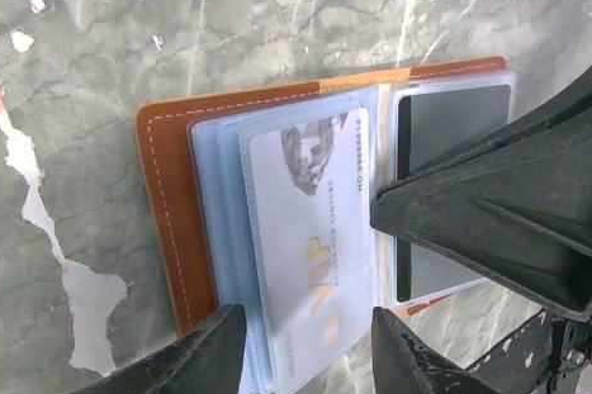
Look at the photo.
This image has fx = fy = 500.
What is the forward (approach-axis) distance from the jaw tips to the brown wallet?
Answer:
29 millimeters
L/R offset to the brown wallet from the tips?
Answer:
46 millimeters left
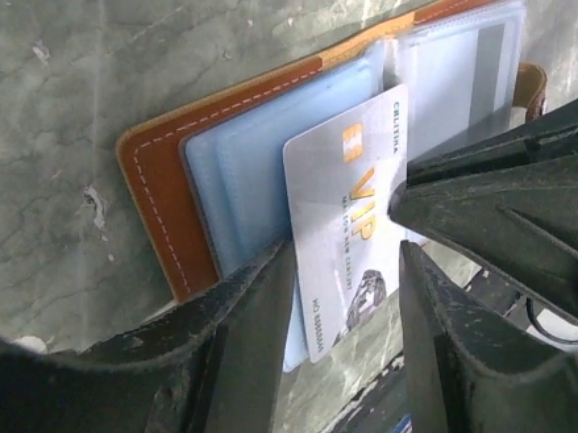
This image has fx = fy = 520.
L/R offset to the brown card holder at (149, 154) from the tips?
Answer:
49 millimeters left
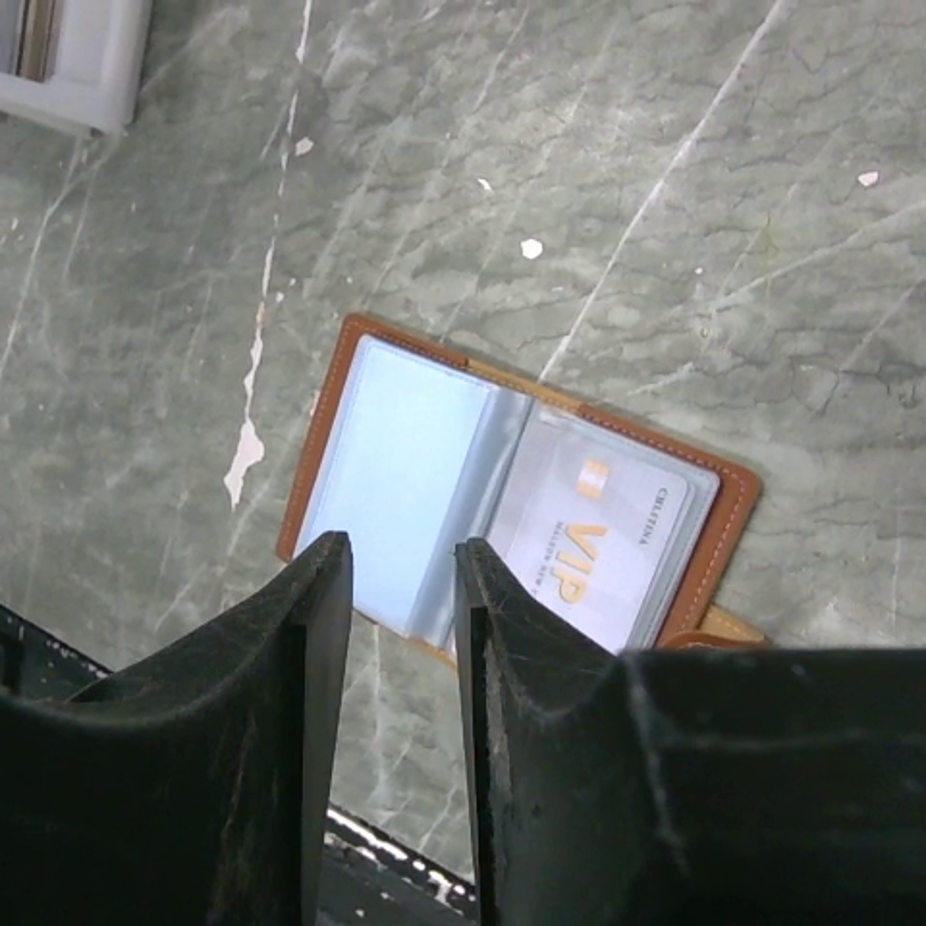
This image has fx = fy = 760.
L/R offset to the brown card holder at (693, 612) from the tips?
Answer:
80 millimeters right
